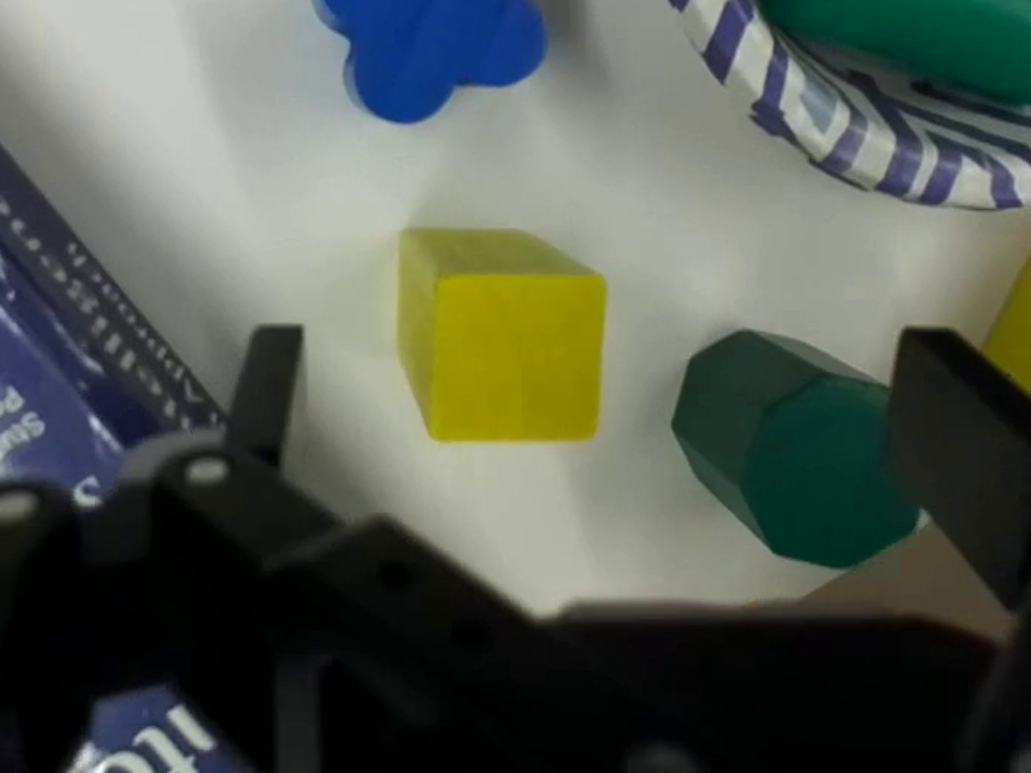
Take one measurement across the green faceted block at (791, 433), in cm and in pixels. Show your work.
Actual span ≈ 5.5 cm
Edges: (705, 350), (900, 538)
Span in pixels = √((900 - 705)² + (538 - 350)²) = 271 px
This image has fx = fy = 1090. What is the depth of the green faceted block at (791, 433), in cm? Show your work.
Distance from the camera = focal length · actual span / span in pixels = 1090 · 5.5 / 271 = 22.1 cm
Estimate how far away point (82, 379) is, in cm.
19.5
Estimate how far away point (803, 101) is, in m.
0.210
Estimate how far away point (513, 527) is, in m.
0.259
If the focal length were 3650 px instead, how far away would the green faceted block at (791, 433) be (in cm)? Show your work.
Distance from the camera = focal length · actual span / span in pixels = 3650 · 5.5 / 271 = 74.1 cm
